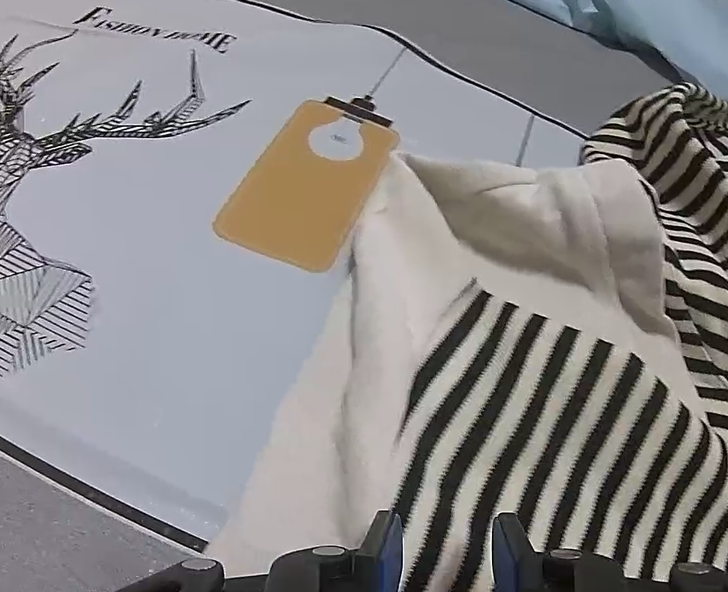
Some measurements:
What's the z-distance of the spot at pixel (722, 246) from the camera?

0.290m

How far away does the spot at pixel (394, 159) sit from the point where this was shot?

0.281m

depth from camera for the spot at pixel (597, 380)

0.245m

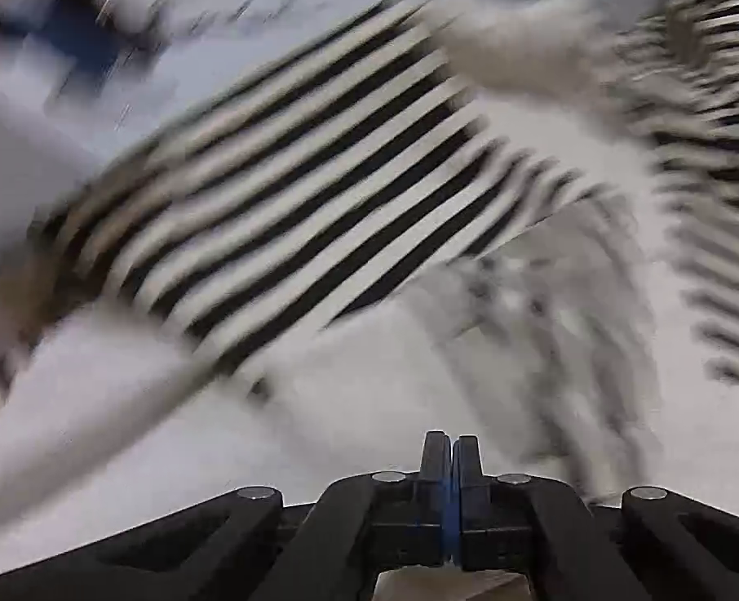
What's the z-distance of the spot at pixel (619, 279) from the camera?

0.243m

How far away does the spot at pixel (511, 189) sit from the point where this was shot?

0.284m

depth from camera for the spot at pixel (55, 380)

0.206m

